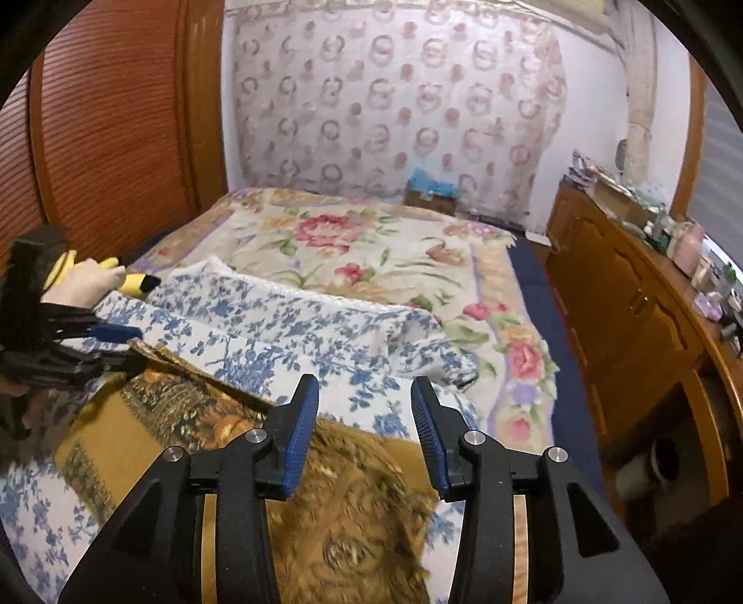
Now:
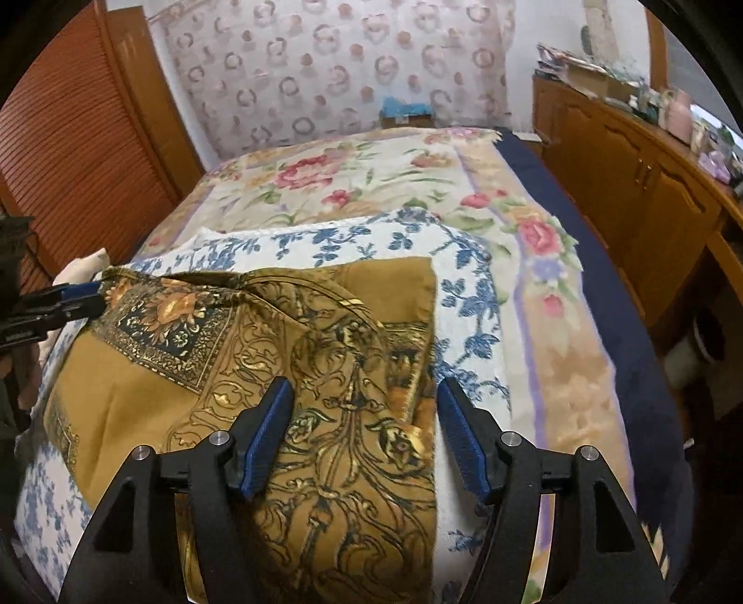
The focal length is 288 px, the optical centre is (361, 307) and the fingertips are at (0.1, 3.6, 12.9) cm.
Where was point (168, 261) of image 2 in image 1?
[199, 330]
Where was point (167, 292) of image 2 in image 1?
[220, 410]
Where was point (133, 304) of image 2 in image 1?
[185, 410]
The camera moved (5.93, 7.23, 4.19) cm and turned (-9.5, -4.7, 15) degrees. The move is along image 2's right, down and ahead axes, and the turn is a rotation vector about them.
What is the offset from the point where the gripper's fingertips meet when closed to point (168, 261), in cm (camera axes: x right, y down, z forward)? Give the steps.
Same point in image 1: (199, 330)
Lens distortion: too large to triangulate
Depth ≈ 25.4 cm
Right of the camera ≈ -20.6 cm
Down from the camera ≈ -5.0 cm
Offset = (right, down, depth) - fingertips = (-20.6, -5.0, 25.4) - (0.1, 3.6, 12.9) = (-20.7, -8.6, 12.5) cm
Would closing now pinch that exact spot? no
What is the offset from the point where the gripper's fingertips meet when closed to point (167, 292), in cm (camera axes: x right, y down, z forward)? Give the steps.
Same point in image 1: (220, 410)
Lens distortion: too large to triangulate
Depth ≈ 15.0 cm
Right of the camera ≈ -12.1 cm
Down from the camera ≈ -1.0 cm
Offset = (right, down, depth) - fingertips = (-12.1, -1.0, 15.0) - (0.1, 3.6, 12.9) = (-12.2, -4.6, 2.1) cm
Would closing now pinch that exact spot? no
